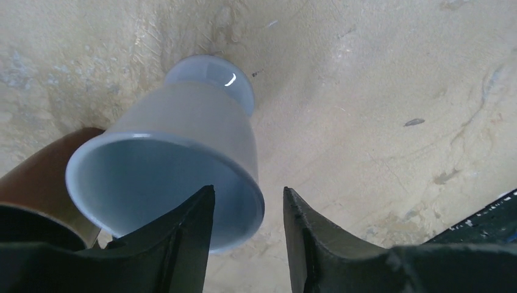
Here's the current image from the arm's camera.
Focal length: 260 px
Query: Current distance from fingertips to the white mug @ (122, 181)?
Result: 2.6 inches
